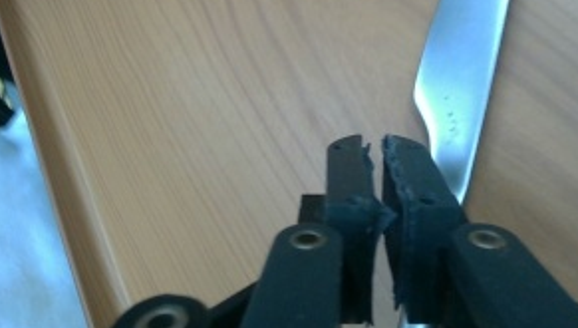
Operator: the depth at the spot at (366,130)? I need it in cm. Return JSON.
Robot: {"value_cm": 13.4}
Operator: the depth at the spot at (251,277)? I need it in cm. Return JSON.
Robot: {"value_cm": 14.9}
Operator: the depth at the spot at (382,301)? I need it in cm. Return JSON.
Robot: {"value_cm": 11.2}
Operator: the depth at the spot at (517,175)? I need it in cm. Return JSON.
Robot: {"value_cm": 10.8}
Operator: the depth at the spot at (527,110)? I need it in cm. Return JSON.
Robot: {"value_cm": 10.9}
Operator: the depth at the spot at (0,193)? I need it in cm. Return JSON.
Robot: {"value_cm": 19.7}
